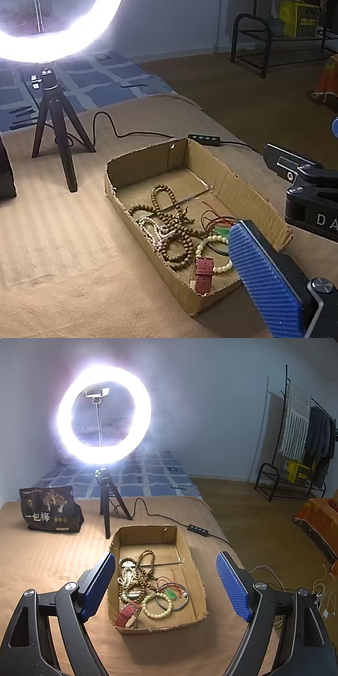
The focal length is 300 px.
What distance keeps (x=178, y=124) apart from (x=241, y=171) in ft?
0.662

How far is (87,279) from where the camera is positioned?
362 millimetres

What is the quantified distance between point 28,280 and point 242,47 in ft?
7.964

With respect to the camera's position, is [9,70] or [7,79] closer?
[7,79]

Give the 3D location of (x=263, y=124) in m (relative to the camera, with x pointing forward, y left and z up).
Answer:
(1.408, -0.470, 0.205)

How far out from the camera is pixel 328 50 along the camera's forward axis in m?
2.704

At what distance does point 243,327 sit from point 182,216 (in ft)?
0.623

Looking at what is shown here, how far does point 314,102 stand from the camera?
5.419 ft

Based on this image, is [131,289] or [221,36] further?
[221,36]

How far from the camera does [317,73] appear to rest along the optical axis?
207.3cm

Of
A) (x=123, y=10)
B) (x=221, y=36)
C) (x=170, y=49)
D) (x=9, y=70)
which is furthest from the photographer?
(x=221, y=36)

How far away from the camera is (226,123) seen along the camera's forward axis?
4.564 ft

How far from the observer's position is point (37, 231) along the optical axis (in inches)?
16.13

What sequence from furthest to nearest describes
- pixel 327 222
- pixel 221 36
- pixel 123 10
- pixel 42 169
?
pixel 221 36 > pixel 123 10 > pixel 42 169 > pixel 327 222

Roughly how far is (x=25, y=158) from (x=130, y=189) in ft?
0.749

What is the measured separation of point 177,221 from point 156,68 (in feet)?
5.336

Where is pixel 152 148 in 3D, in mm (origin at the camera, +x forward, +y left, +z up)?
(498, 27, 33)

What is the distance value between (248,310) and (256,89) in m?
1.574

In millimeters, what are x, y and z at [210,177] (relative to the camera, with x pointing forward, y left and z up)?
(504, -70, -15)

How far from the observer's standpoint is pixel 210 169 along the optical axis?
1.638 ft

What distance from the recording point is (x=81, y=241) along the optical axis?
0.409 meters

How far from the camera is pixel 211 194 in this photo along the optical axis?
1.650 ft

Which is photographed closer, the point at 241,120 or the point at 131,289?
the point at 131,289
